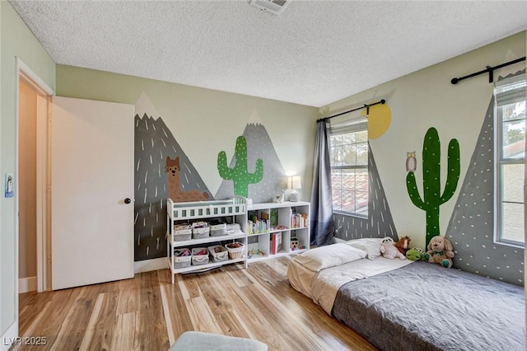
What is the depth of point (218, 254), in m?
2.97
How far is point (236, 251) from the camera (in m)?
3.04
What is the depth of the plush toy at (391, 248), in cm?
275.8
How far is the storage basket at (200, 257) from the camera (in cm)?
283.0
